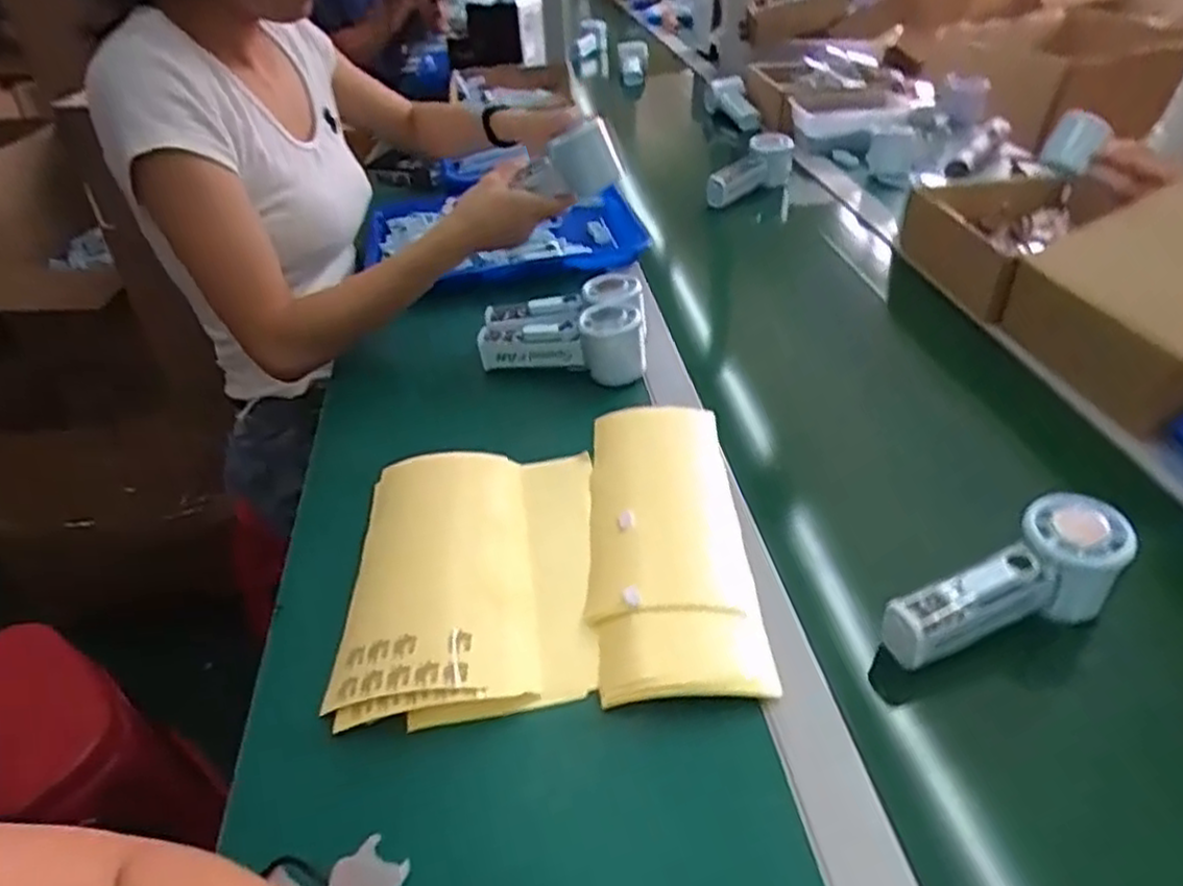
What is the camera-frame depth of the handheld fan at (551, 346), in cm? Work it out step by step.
Edges: (477, 345), (645, 345)
Real size parallel to the image plane ≈ 15.8 cm
Size in pixels = 645 - 477 = 168 px
Focal length ≈ 770 px
Depth = focal length * real size / size in pixels = 770 * 15.8 / 168 = 72.4 cm
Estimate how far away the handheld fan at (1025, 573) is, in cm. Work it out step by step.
Edges: (904, 670), (1124, 517)
Real size parallel to the image plane ≈ 16.5 cm
Size in pixels = sqrt((1124 - 904)^2 + (670 - 517)^2) = 268 px
Depth = focal length * real size / size in pixels = 770 * 16.5 / 268 = 47.4 cm
